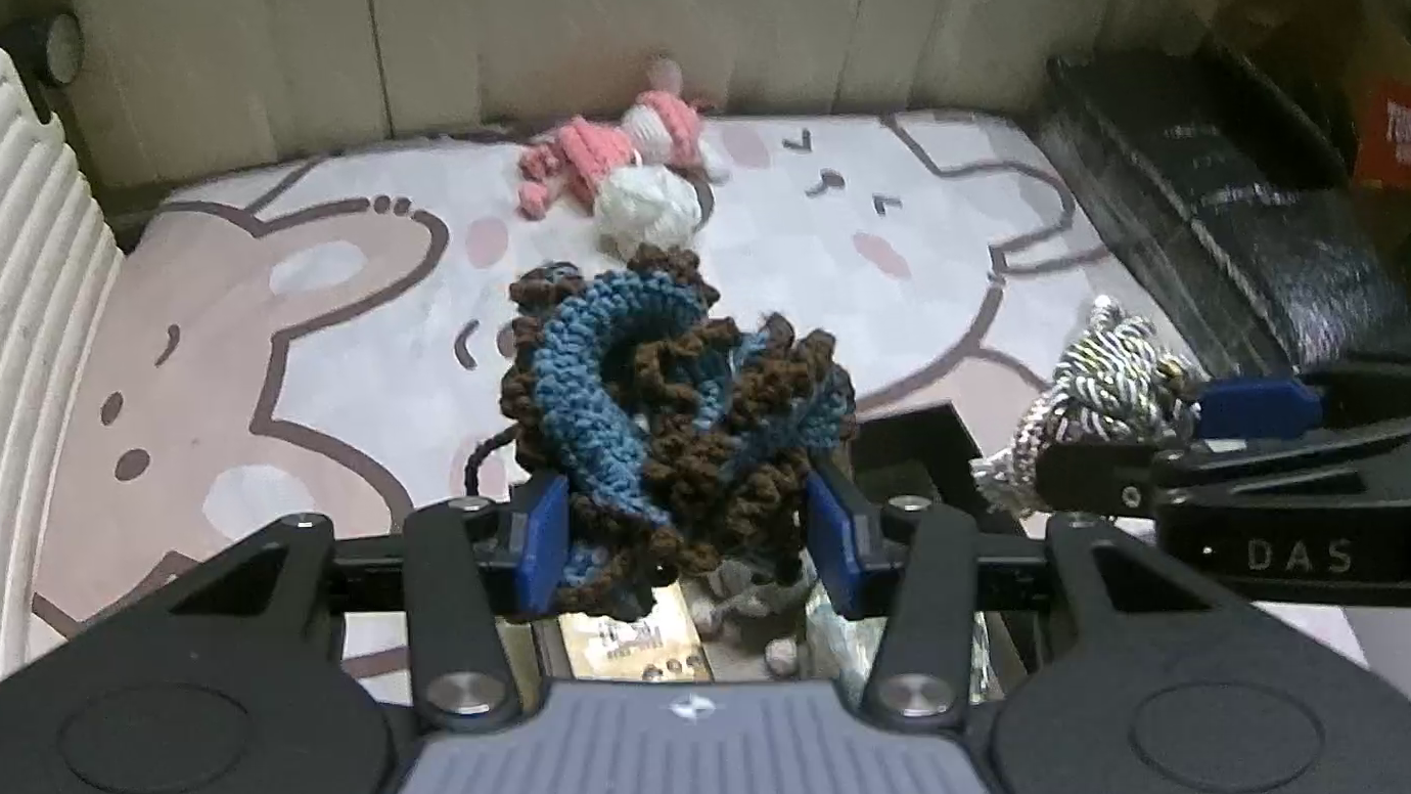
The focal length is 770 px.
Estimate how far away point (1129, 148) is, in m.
0.507
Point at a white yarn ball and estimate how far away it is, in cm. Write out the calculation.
Position in the image: (643, 205)
Endpoints: (595, 219), (697, 197)
Size in the image = sqrt((697 - 595)^2 + (219 - 197)^2) = 104 px
Real size: about 6.3 cm
Distance = focal length * real size / size in the image = 770 * 6.3 / 104 = 46.6 cm
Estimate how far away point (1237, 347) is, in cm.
42.2
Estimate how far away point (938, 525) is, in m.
0.096
